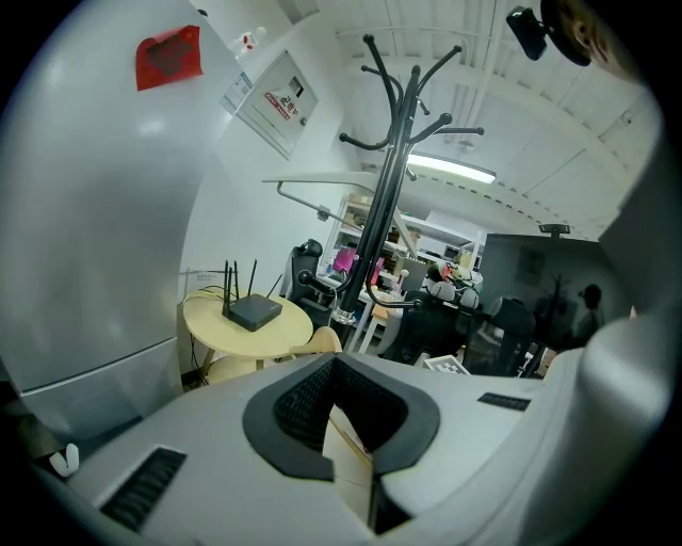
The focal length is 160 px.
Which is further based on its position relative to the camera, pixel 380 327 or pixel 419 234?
pixel 419 234

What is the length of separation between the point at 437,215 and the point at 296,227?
2888 millimetres

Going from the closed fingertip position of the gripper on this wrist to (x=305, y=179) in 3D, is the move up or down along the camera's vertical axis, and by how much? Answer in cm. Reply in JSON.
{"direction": "up", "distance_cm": 23.5}

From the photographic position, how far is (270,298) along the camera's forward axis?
0.94 meters

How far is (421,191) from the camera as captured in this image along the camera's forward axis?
250.9 centimetres

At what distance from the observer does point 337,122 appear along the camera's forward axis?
1200 millimetres

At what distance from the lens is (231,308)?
0.56 metres

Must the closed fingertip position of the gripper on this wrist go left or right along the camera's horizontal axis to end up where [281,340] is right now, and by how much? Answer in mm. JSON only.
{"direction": "left", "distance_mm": 223}

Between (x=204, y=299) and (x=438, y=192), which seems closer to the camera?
(x=204, y=299)

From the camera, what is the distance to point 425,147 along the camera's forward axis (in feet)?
5.86

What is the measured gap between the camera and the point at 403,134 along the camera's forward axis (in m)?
0.27

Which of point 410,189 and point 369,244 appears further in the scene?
point 410,189

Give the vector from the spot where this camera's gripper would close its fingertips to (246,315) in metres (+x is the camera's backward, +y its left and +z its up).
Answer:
(-0.453, 0.362, -0.138)

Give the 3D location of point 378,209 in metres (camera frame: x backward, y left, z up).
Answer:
(-0.292, -0.079, 0.109)

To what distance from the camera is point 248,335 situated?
0.52m

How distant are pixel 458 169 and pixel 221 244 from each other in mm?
2327

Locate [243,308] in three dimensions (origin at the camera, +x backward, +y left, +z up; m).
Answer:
(-0.600, 0.391, -0.177)

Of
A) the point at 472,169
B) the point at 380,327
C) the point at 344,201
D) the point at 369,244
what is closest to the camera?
the point at 369,244

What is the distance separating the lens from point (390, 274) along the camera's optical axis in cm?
213.2

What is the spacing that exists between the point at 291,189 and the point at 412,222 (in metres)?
1.71

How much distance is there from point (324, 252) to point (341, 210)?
0.68 meters

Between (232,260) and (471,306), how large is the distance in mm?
1329

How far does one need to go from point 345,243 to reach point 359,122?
2.00 m

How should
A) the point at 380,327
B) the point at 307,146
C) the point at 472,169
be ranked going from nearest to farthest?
the point at 307,146
the point at 472,169
the point at 380,327

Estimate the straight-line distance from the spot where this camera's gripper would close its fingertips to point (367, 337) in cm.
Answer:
123.7

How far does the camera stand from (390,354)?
3.369ft

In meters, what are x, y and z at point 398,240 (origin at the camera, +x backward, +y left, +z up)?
(-2.527, -0.997, 0.426)
